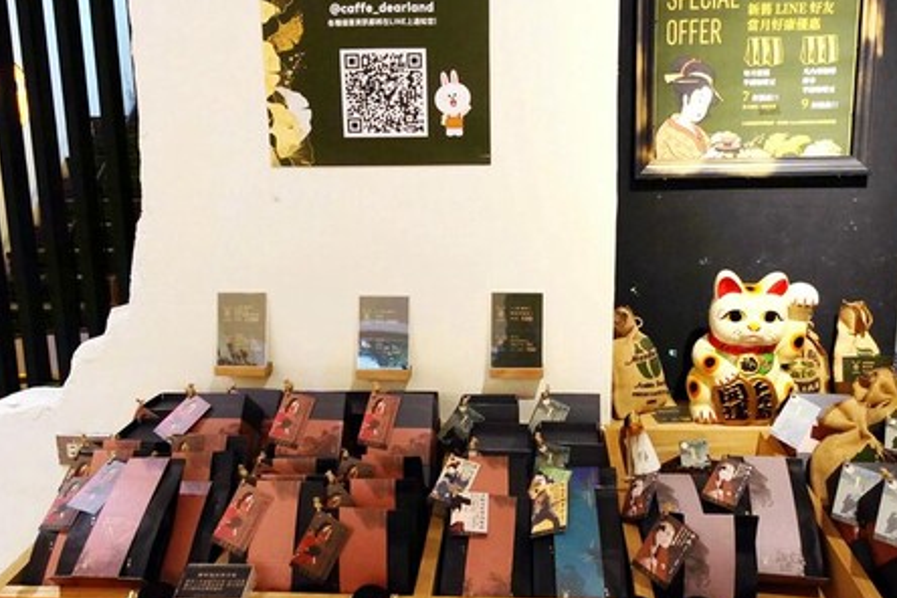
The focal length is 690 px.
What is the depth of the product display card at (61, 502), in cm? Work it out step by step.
Edge pixels: (81, 474), (52, 531)
True span ≈ 9.9 cm
Span in pixels = √((81 − 52)² + (531 − 474)²) = 64 px
Distance from the camera = focal length × true span / span in pixels = 690 × 9.9 / 64 = 106.7 cm
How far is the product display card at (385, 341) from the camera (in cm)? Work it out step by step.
Edge pixels: (382, 295), (382, 376)
True span ≈ 15.5 cm
Span in pixels = 376 − 295 = 81 px
Distance from the camera = focal length × true span / span in pixels = 690 × 15.5 / 81 = 132.0 cm
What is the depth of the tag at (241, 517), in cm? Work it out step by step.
Edge pixels: (261, 480), (226, 553)
True span ≈ 11.1 cm
Span in pixels = √((261 − 226)² + (553 − 480)²) = 81 px
Distance from the camera = focal length × true span / span in pixels = 690 × 11.1 / 81 = 94.6 cm
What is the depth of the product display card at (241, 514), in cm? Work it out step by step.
Edge pixels: (260, 480), (226, 554)
True span ≈ 11.2 cm
Span in pixels = √((260 − 226)² + (554 − 480)²) = 81 px
Distance from the camera = focal length × true span / span in pixels = 690 × 11.2 / 81 = 95.4 cm
